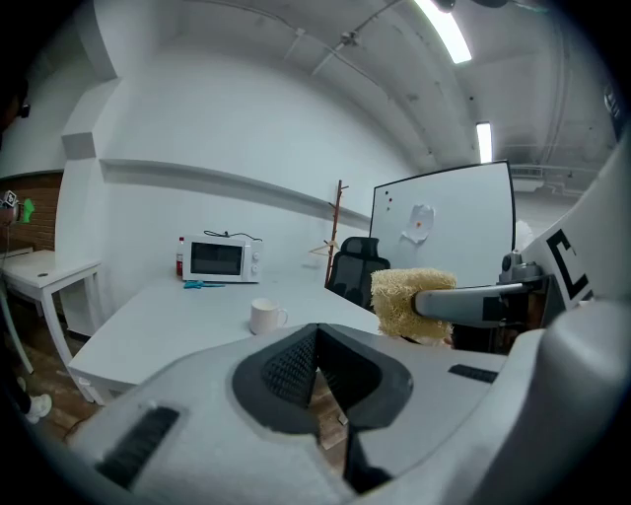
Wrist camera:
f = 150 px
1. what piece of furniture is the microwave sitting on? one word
Table
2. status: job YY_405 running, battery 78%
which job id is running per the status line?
Job YY_405
3. Say the depth of the cup at 263,317. (in centimeters)
37.8
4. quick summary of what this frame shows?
A wide-angle view from a robot in a white room, with a white table holding a microwave and a mug, a black office chair and a whiteboard behind, and a fuzzy yellowish pad by a grey arm at right.
5. What distance separates the cup at 263,317 from the surface at 193,149 in centimeters?
122.9
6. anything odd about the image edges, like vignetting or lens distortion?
Yes, the corners are dark and the view is bent like a wide fisheye lens.
7. Compared with the surface at 381,308, is the surface at 416,233 farther from the camera? (Y/N)
Y
